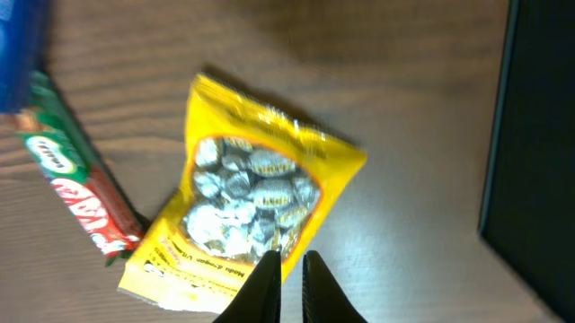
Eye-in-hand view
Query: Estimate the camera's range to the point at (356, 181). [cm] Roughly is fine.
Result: about 20 centimetres
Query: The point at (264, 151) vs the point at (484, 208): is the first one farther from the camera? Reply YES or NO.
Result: NO
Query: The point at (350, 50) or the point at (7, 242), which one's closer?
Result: the point at (350, 50)
